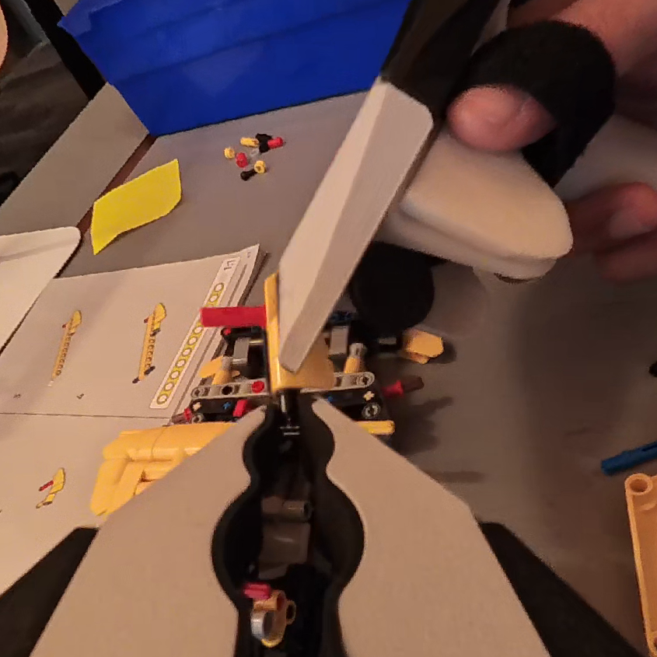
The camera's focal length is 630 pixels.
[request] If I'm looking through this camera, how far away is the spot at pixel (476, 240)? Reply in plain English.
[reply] I'd say 0.155 m.
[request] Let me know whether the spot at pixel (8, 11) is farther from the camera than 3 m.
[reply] Yes
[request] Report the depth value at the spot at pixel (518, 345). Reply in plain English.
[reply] The spot at pixel (518, 345) sits about 0.263 m away.
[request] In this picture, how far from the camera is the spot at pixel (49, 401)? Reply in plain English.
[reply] Its depth is about 0.367 m.
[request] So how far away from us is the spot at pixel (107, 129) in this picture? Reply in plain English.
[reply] Approximately 0.648 m.
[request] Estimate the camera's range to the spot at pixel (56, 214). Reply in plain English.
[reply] Estimated at 0.564 m.
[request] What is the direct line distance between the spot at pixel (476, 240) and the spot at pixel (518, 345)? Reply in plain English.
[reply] About 0.119 m.
